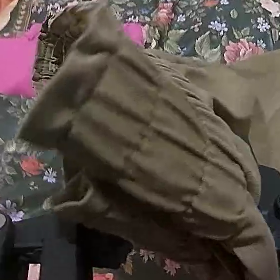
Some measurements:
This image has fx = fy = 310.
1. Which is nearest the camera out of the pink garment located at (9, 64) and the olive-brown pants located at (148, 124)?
olive-brown pants
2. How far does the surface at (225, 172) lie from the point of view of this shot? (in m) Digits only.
0.081
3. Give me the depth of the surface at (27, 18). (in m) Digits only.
0.578
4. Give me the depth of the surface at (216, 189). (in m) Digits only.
0.078
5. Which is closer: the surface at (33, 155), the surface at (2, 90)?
surface at (33, 155)
